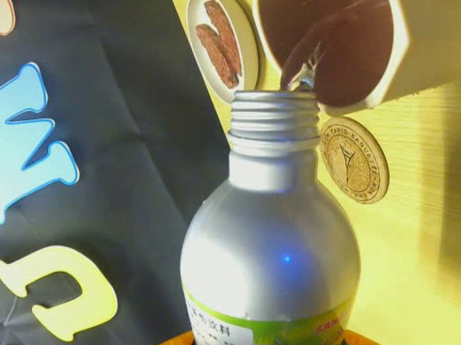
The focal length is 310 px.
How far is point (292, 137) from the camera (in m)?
0.084
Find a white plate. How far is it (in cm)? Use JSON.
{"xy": [196, 7], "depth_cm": 34.4}
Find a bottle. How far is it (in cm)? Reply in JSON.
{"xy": [271, 256], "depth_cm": 8.4}
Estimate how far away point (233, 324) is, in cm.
8.9
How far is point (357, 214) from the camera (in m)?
0.366
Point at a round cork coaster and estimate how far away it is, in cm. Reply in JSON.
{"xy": [355, 160], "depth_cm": 30.9}
